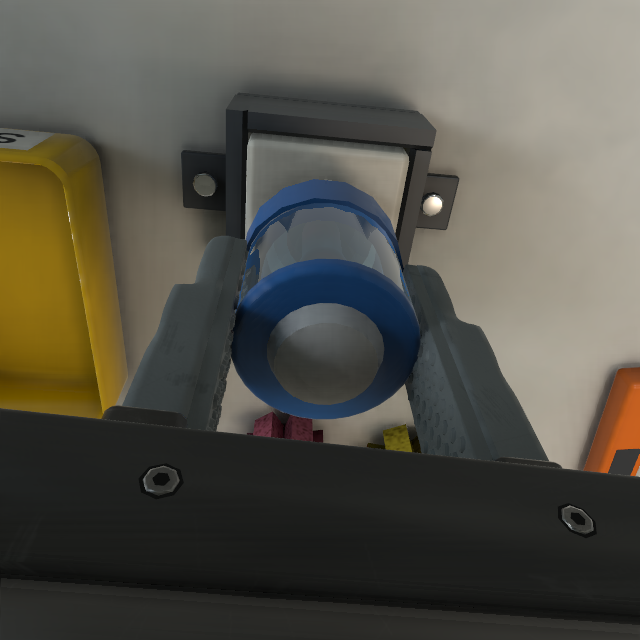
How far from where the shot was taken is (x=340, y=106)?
0.644 ft

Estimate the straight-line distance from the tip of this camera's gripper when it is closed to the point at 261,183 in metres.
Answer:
0.050

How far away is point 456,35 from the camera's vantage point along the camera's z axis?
0.191 m

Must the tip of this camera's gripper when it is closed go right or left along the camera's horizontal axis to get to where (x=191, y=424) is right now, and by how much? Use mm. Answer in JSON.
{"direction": "left", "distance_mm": 21}

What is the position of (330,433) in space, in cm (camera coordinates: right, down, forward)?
(0.6, 6.7, 30.3)

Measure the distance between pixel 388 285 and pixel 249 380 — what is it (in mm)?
42

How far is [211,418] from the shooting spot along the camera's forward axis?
0.297 feet

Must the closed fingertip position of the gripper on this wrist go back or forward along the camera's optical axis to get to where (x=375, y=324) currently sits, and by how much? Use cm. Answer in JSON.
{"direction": "back", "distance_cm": 3.3}

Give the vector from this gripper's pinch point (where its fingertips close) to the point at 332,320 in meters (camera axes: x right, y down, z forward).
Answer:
(0.002, 0.012, -0.039)

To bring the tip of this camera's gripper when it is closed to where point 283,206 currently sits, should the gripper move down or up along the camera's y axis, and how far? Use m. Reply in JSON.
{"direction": "up", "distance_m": 0.020}

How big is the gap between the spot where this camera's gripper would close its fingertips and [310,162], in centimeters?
4.9

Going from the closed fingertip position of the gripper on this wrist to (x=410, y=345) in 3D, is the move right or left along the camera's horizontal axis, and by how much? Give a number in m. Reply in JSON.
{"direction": "right", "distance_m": 0.021}

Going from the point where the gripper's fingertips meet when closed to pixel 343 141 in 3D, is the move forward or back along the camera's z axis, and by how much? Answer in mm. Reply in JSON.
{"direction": "forward", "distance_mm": 29}

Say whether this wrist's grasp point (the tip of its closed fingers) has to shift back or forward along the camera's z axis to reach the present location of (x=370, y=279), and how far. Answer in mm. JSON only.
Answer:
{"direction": "back", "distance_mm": 40}

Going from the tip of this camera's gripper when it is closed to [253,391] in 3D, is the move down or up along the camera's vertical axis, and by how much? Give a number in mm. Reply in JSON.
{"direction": "down", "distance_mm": 29}

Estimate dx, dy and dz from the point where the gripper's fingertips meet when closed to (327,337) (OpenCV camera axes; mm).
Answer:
(1, 15, -39)

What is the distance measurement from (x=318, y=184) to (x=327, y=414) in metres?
0.066

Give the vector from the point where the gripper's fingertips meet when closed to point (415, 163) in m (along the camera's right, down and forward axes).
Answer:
(0.034, -0.044, 0.032)

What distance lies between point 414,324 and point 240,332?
0.040 m

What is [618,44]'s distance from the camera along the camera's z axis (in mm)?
194
